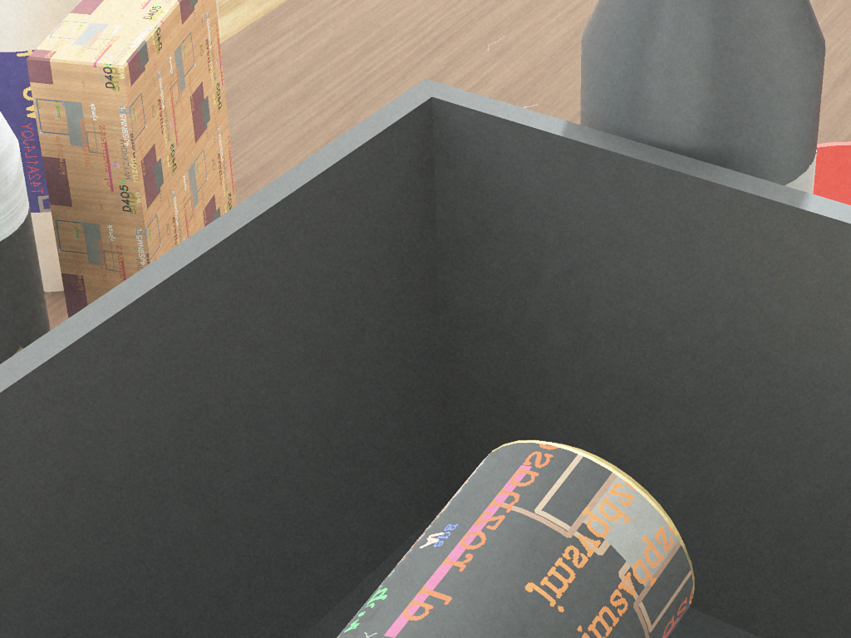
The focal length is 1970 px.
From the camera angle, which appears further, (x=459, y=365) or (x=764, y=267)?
(x=459, y=365)

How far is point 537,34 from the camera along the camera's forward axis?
3.436 ft

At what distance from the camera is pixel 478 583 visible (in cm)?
46.9

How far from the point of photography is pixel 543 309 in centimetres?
64.4

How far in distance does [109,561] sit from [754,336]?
0.667 feet

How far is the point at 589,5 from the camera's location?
1075mm

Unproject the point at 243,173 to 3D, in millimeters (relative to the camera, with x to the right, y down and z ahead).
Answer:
(-86, -69, 934)

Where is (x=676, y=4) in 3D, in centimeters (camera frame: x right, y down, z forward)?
(7.4, -9.3, 58.5)

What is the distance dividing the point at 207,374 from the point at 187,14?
0.704 ft

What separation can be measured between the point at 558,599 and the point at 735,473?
0.173 m

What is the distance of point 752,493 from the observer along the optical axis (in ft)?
2.061

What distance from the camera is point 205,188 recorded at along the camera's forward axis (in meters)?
0.783

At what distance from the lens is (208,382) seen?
575mm

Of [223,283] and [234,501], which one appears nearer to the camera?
[223,283]

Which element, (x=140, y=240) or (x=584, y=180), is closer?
(x=584, y=180)

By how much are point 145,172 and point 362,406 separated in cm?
13.5

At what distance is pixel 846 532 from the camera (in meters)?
0.613
